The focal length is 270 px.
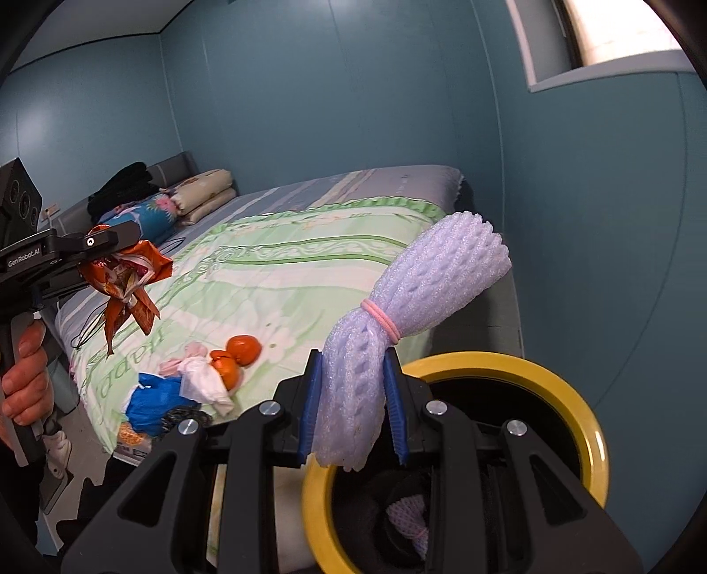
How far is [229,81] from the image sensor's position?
1.533 m

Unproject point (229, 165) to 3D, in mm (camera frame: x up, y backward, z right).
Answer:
(1056, -2023, -1083)

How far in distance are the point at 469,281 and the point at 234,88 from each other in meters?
2.349

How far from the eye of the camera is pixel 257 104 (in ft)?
5.272

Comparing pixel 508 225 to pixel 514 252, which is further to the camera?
pixel 508 225

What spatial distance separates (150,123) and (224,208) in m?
1.360

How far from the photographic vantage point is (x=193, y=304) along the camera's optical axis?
58.7 cm

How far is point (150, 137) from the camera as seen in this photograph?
67.50 inches

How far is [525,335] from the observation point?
0.836 m

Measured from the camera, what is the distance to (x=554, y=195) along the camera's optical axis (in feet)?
1.703

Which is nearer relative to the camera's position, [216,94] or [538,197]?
[538,197]

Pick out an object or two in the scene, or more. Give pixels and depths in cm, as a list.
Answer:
- blue bag (155, 402): 24.8 cm
- wrapper (128, 274): 14.8 cm
- bin (508, 367): 23.7 cm
- green quilt (287, 274): 57.0 cm
- white tissue (203, 384): 27.3 cm

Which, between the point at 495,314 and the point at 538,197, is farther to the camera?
the point at 495,314

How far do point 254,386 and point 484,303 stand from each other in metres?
1.049

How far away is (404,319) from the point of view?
118 millimetres

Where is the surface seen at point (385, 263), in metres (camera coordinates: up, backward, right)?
(0.044, -0.510, 0.061)

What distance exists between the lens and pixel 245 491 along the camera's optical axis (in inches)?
1.80

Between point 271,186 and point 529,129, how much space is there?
6.117ft
